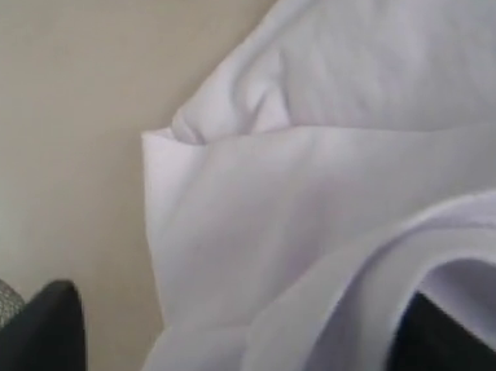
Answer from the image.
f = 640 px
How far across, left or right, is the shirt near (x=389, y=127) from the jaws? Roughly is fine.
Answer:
right 5 cm
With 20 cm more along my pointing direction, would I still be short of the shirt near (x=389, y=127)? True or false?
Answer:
false
